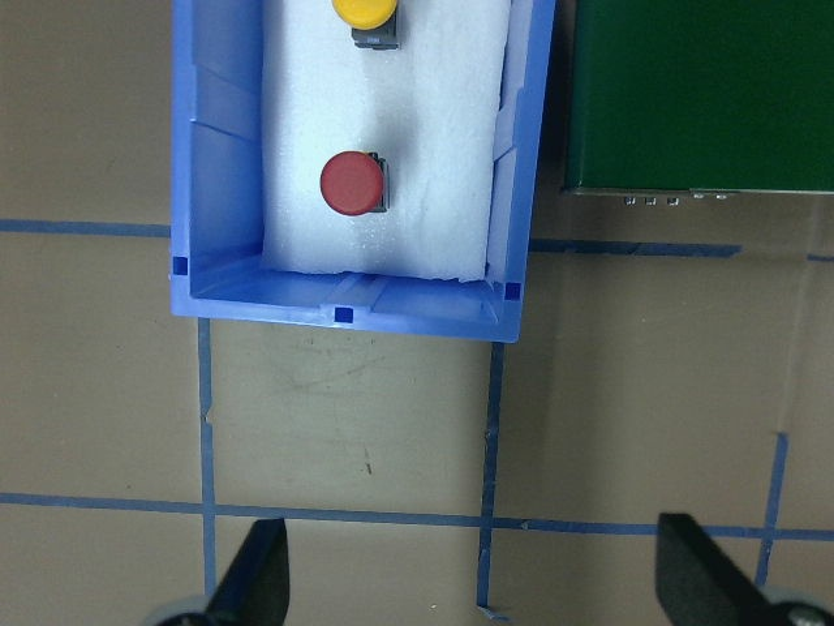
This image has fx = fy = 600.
- How long is a straight line from the fingertips to the red button (centimetres)? Round it. Write numbers in words.
- Twenty-five centimetres.
